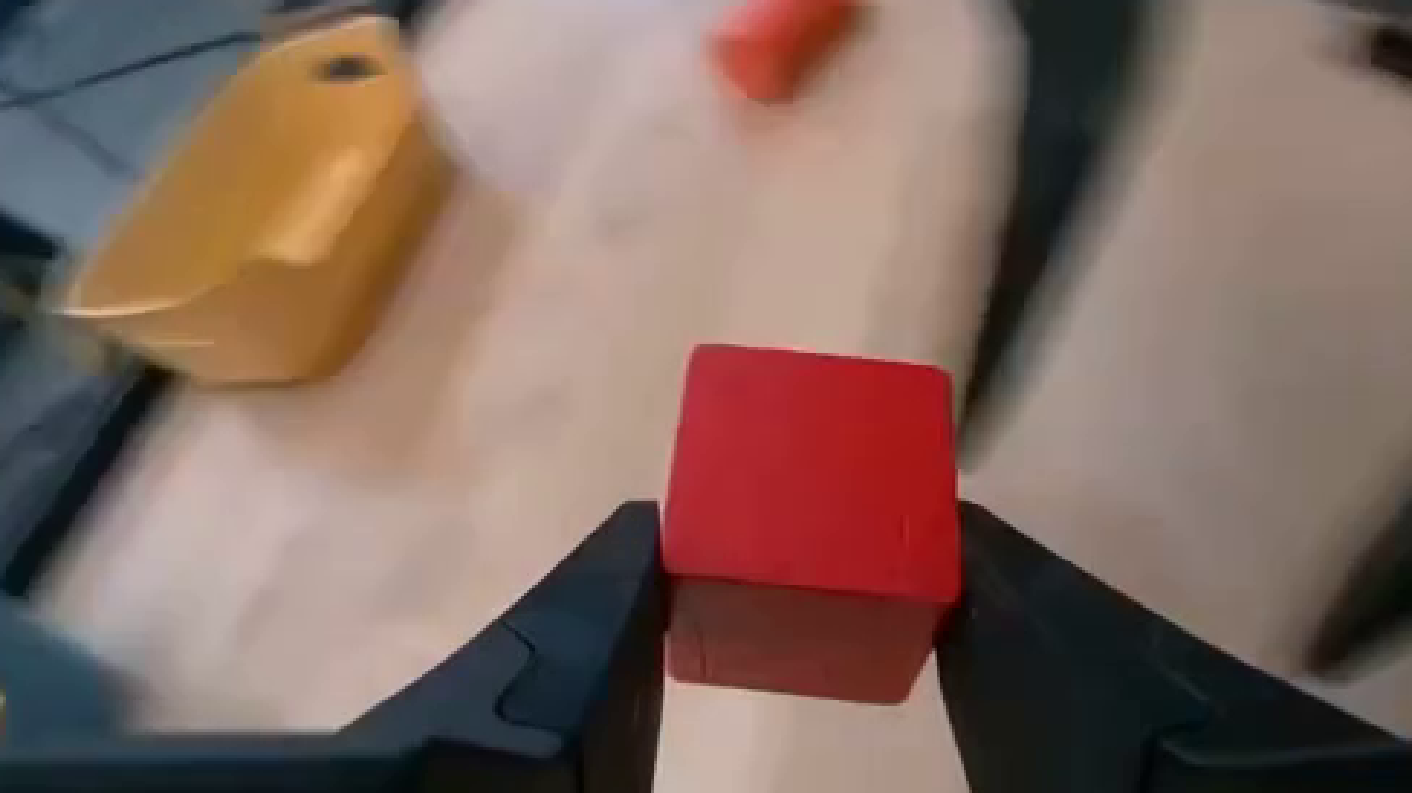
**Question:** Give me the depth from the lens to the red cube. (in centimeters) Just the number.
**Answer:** 9

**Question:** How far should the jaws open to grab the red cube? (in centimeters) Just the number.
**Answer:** 3

